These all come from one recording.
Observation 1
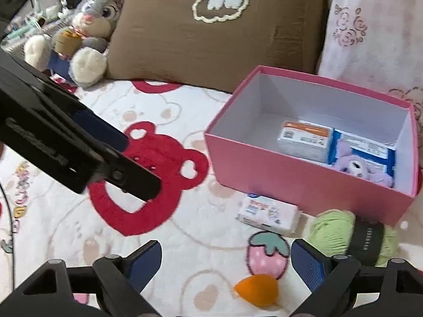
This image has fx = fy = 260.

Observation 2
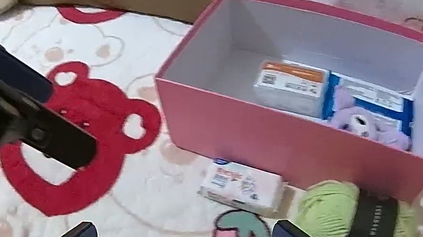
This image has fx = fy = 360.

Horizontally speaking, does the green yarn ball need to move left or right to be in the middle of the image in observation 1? left
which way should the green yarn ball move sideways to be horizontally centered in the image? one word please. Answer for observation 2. left
